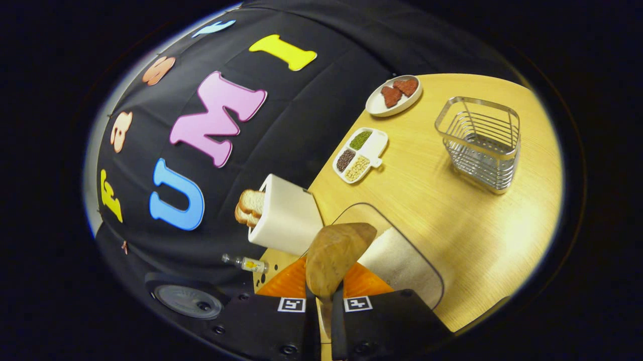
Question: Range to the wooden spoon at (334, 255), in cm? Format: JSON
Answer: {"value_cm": 8.8}

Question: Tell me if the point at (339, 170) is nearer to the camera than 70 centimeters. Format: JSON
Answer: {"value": true}

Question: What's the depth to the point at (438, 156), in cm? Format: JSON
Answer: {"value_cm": 21.5}

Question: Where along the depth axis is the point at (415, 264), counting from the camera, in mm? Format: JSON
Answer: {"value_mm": 166}

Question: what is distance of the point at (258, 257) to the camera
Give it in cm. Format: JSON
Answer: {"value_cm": 66.6}

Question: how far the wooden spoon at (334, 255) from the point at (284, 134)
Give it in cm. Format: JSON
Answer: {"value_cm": 56.4}

